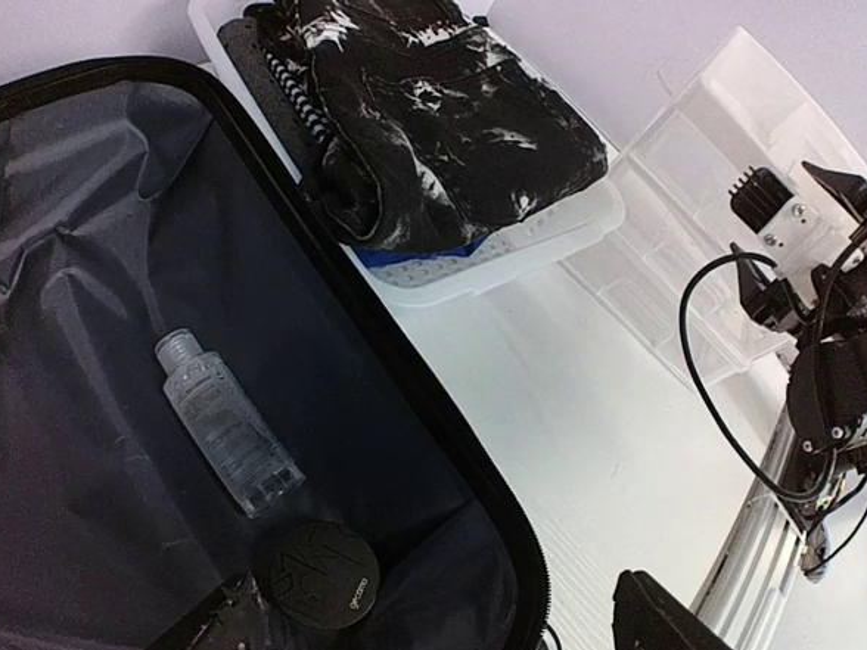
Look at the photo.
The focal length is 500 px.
the round black case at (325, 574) left/right of gripper = left
TCP correction for the white basket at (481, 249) (centimeters; use signs: + is left and up) = (-2.4, 1.0)
TCP correction for the open suitcase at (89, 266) (centimeters; use signs: + is left and up) = (23.0, 1.8)
end effector advance needed to reach the white basket (centimeters) = 23.7
forward distance from the gripper tips along the approach axis to the open suitcase (centimeters) = 20.4
the round black case forward separation from fingertips along the approach axis (centimeters) = 11.2
